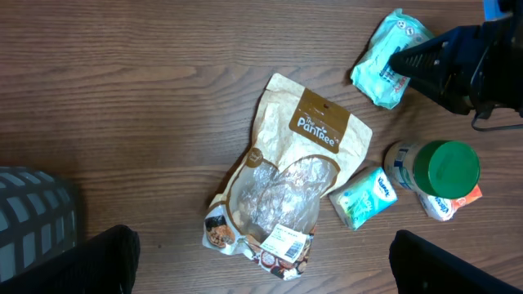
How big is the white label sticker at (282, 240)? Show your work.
Real size: about 4.1 cm
Edges: (270, 235), (301, 250)
Size in the image = sqrt((301 - 270)^2 + (250 - 235)^2) = 34 px
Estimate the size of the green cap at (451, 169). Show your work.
Real size: about 7.0 cm
Edges: (413, 169), (480, 169)
Size in the image = 480 - 413 = 67 px
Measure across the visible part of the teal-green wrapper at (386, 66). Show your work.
Real size: about 11.7 cm
Edges: (370, 96), (415, 18)
Size in the image = sqrt((415 - 370)^2 + (96 - 18)^2) = 90 px
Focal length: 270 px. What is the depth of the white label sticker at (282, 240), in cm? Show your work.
Distance from the camera = focal length * real size / size in the image = 270 * 4.1 / 34 = 32.6 cm
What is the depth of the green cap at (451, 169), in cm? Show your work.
Distance from the camera = focal length * real size / size in the image = 270 * 7.0 / 67 = 28.2 cm
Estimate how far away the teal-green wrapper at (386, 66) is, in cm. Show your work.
Distance from the camera = focal length * real size / size in the image = 270 * 11.7 / 90 = 35.1 cm
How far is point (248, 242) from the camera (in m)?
0.30
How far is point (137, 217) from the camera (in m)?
0.32
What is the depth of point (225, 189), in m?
0.32
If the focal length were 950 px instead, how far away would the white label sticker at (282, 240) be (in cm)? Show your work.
Distance from the camera = focal length * real size / size in the image = 950 * 4.1 / 34 = 114.6 cm
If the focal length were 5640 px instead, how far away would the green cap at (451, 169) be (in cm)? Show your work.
Distance from the camera = focal length * real size / size in the image = 5640 * 7.0 / 67 = 589.3 cm
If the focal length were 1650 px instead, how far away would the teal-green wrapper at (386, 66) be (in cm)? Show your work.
Distance from the camera = focal length * real size / size in the image = 1650 * 11.7 / 90 = 214.5 cm
